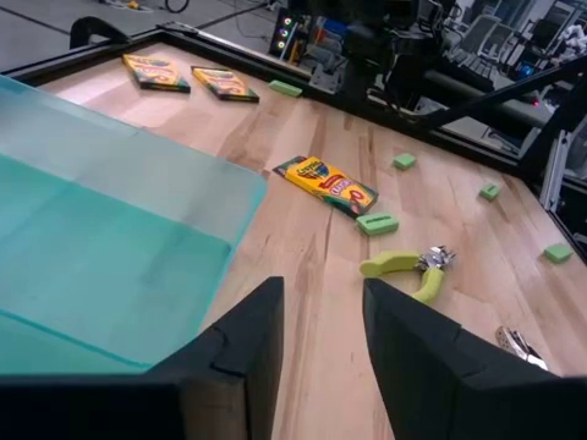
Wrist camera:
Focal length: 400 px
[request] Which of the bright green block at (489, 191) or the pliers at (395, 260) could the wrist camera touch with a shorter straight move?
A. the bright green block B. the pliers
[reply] B
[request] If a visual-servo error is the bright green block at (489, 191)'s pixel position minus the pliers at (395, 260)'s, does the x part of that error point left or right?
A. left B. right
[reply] B
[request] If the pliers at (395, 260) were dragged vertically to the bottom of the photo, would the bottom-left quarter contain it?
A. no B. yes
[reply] A
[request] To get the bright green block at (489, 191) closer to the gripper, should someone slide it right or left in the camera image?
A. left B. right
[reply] A
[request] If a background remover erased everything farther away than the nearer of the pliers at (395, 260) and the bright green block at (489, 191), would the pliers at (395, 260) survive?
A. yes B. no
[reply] A
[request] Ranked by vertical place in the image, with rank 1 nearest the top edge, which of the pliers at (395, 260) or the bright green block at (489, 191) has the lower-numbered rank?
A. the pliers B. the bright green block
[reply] B
